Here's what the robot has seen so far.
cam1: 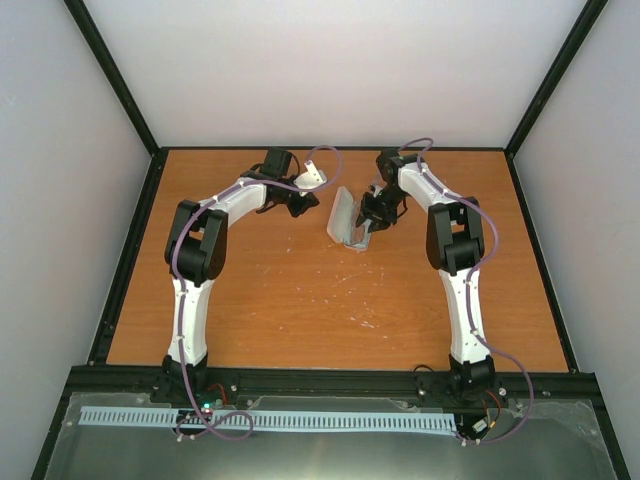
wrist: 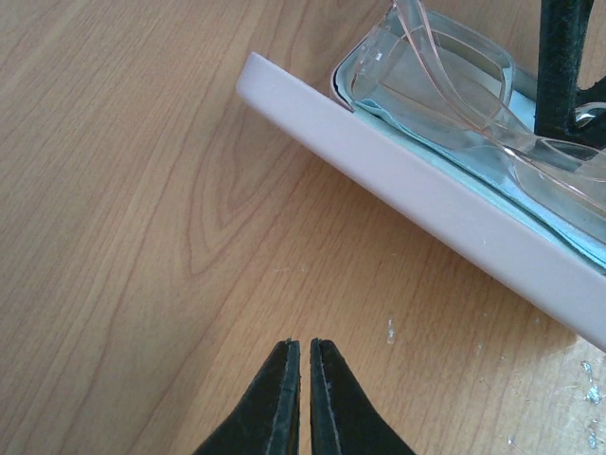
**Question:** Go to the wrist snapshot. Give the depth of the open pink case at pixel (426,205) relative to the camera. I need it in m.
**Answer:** 0.118 m

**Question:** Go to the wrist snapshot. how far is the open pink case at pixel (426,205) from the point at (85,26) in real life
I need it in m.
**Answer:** 0.216 m

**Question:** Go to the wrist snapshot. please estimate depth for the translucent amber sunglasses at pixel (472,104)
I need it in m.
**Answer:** 0.178 m

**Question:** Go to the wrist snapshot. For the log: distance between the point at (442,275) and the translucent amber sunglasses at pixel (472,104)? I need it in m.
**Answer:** 0.086 m

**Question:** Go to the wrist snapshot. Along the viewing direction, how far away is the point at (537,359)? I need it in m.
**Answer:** 0.147 m

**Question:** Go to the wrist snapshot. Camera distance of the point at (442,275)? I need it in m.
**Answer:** 0.159 m

